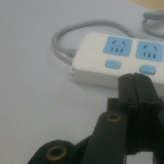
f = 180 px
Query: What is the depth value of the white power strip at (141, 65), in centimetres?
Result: Roughly 20.5 cm
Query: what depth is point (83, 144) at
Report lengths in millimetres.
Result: Roughly 69 mm
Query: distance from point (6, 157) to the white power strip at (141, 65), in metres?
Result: Roughly 0.174 m
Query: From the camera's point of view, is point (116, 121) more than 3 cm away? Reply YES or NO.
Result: YES
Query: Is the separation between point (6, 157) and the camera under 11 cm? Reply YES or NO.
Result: NO
